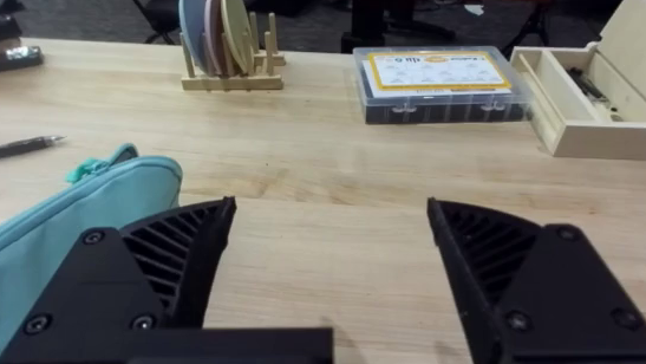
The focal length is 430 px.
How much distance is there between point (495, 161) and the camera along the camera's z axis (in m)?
0.454

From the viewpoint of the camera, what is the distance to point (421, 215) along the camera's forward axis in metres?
0.395

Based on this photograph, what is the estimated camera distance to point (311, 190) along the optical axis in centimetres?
41.7

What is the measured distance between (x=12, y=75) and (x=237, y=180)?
392mm

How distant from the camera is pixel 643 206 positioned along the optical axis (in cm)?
40.6

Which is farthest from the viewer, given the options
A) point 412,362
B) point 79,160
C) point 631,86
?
point 631,86

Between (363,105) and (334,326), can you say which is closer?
(334,326)

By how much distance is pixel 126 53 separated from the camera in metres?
0.629

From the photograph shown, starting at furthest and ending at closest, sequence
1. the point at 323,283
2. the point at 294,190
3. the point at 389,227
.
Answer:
the point at 294,190
the point at 389,227
the point at 323,283

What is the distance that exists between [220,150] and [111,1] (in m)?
3.143

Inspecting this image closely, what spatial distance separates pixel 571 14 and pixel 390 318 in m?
3.545

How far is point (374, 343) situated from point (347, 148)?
0.722 feet

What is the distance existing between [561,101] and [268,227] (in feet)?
1.201

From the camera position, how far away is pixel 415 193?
0.417 m

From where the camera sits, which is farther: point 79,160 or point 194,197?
point 79,160

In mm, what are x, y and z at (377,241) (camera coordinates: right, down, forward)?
(47, 51, 372)

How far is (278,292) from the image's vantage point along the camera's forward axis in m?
0.334

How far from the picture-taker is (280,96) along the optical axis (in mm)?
544

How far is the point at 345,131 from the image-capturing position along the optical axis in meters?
0.491

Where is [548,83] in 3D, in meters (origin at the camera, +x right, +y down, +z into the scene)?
(0.278, -0.122, 0.525)

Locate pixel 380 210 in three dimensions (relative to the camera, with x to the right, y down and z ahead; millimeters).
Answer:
(53, 27, 399)

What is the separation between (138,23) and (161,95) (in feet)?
8.411

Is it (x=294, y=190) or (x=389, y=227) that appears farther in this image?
(x=294, y=190)
